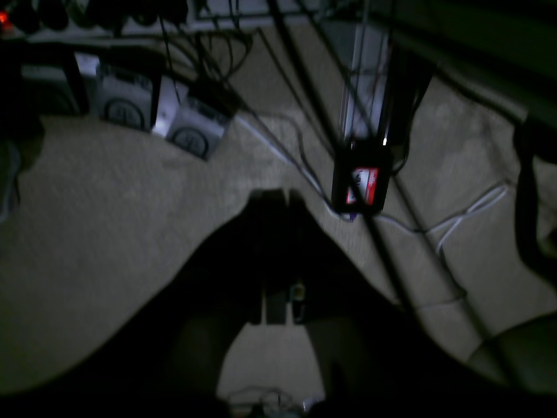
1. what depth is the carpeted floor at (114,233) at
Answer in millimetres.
782 mm.
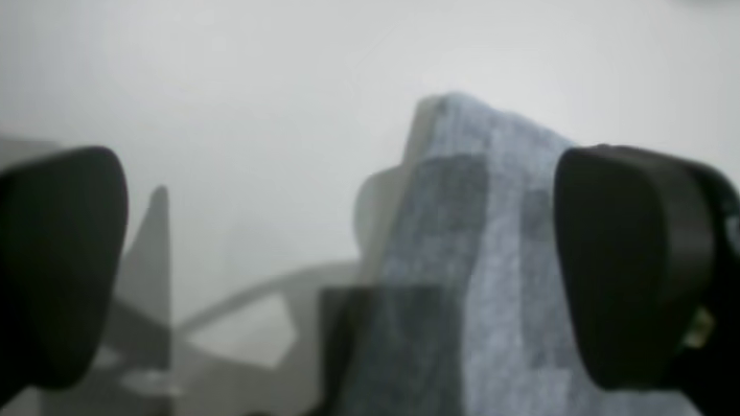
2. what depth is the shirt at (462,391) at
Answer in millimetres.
158 mm.
